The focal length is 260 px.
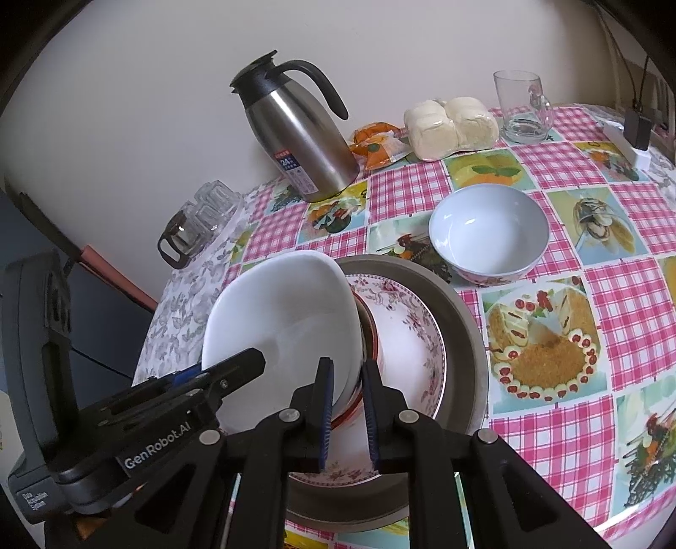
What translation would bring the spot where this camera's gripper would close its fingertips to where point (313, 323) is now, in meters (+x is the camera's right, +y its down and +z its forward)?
(-0.022, -0.018, 0.055)

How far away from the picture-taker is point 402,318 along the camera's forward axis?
21.3 centimetres

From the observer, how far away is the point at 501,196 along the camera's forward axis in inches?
8.38

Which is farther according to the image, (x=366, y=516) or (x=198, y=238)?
(x=198, y=238)

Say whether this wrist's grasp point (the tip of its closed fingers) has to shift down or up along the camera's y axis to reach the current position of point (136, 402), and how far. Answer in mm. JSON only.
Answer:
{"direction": "down", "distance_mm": 30}

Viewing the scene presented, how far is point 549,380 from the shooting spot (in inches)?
6.13

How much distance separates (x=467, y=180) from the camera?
0.300m

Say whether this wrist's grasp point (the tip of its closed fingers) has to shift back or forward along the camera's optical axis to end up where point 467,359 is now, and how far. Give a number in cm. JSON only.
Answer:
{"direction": "forward", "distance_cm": 2.3}

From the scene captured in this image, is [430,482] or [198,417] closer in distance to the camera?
[430,482]

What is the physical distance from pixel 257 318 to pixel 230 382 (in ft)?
0.196

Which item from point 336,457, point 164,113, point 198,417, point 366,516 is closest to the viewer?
point 198,417

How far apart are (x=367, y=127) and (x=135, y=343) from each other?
1501mm

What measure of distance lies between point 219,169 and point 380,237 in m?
0.558

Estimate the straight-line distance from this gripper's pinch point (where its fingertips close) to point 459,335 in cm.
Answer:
8.6

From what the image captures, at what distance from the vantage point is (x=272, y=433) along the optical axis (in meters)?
0.068

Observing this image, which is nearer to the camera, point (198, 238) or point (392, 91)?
point (392, 91)

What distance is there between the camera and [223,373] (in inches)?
5.07

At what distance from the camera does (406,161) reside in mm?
388

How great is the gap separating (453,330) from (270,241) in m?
0.365

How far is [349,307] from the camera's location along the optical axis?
0.124m

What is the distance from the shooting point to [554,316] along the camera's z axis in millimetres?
177

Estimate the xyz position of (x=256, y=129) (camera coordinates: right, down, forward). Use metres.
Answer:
(-0.141, -0.274, 0.341)

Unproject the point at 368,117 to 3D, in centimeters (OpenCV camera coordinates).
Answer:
(5.6, -38.8, 45.9)

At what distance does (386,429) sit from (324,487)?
0.114m

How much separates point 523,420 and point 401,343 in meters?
0.126

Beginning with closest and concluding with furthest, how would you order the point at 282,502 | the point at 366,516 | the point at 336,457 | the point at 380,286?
the point at 282,502 < the point at 366,516 < the point at 336,457 < the point at 380,286

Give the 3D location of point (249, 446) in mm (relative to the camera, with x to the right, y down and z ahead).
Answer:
(-29, 46, 67)
